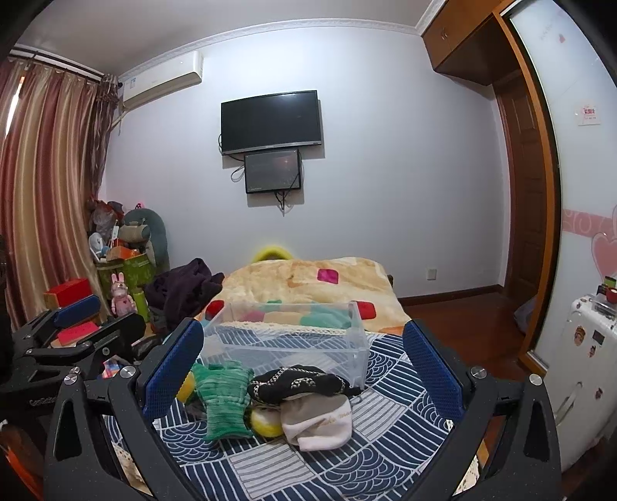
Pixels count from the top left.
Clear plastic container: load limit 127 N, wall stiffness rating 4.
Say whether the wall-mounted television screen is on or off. Off
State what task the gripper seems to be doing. Tidying small cloth items, probably into the clear container
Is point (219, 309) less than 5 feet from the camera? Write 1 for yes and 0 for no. 1
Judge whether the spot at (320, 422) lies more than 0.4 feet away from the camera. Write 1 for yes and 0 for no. 1
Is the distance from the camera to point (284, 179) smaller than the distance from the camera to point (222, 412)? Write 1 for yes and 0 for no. 0
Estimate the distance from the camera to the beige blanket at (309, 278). 3.0 feet.
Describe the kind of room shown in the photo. It is a bedroom with pale walls and a wooden floor.
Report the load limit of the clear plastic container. 127 N
